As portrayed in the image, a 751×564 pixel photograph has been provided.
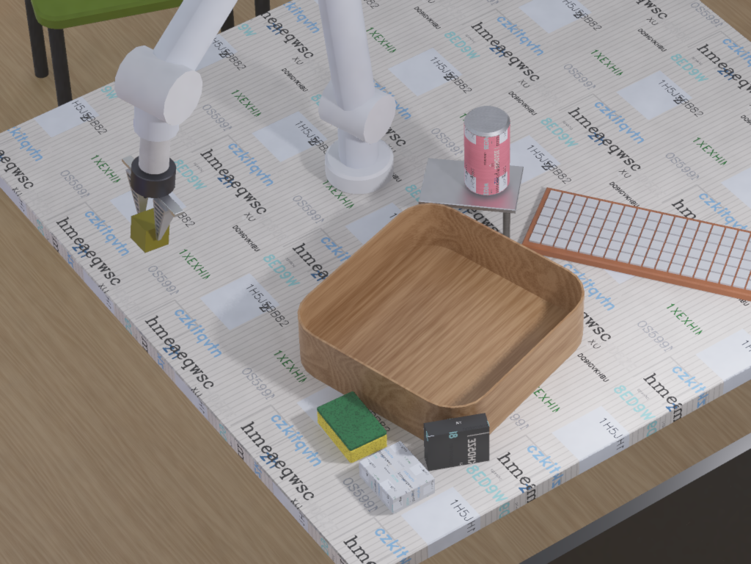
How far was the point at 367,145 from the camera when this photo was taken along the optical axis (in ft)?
14.25

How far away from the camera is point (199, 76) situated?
3.83 meters

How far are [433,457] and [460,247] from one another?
41.6 cm

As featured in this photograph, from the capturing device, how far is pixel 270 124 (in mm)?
4499

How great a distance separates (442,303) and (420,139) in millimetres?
353

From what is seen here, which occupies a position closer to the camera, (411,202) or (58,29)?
(411,202)

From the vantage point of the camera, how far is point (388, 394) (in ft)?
13.20

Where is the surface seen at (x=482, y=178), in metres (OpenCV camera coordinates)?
(0.154, -0.149, 4.241)

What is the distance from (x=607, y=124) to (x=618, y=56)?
16.0 cm

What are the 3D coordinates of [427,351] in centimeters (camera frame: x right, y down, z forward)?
(7.4, 9.8, 414.8)

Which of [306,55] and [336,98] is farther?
[306,55]

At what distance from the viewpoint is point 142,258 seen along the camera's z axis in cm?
429.8

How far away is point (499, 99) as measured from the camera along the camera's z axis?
452.6cm

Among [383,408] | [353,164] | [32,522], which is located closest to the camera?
[383,408]

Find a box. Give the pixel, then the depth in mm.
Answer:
(397, 477), 3946 mm

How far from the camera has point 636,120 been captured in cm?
448.5

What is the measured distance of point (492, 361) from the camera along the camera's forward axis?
413.1 cm

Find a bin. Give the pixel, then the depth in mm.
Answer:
[441, 321], 4189 mm

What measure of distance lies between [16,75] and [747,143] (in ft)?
6.25
